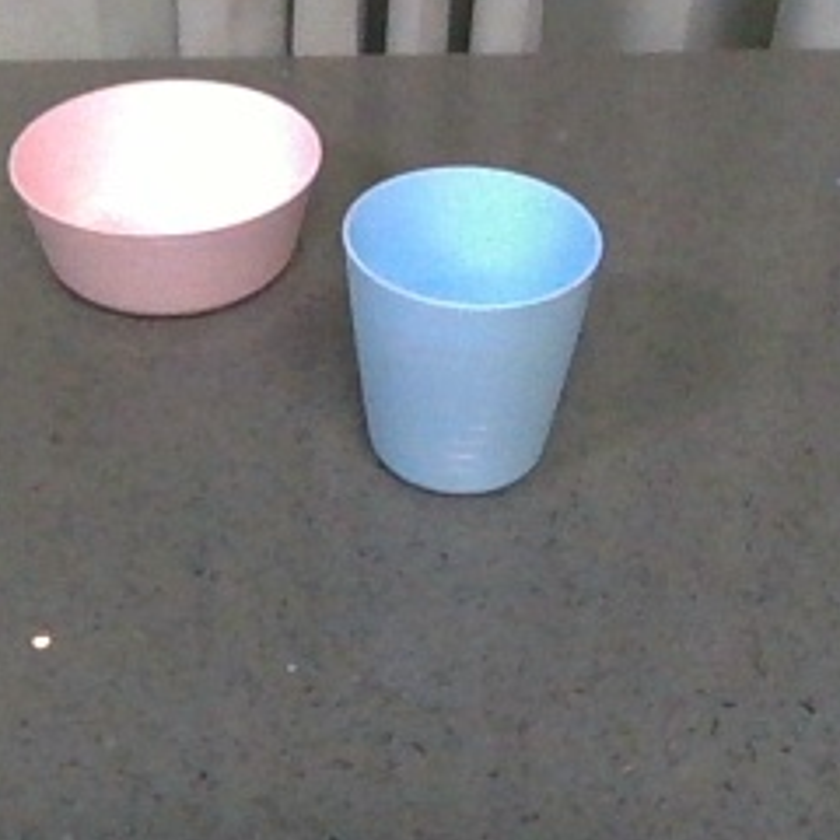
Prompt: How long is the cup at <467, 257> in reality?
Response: About 0.10 m.

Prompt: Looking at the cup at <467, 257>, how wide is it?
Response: About 0.06 m.

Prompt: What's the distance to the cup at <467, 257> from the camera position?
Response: About 0.46 m.

